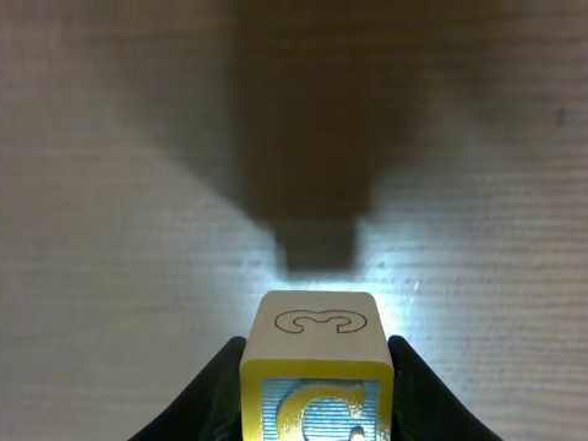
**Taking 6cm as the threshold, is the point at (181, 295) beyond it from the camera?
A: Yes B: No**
A

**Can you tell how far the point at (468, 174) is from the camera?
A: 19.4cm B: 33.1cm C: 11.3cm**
C

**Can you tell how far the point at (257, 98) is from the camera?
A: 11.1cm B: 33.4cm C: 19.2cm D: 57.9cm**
A

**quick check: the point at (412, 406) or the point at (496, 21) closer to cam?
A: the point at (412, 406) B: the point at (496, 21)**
A

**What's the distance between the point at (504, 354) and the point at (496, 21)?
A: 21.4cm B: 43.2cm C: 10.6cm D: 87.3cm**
C

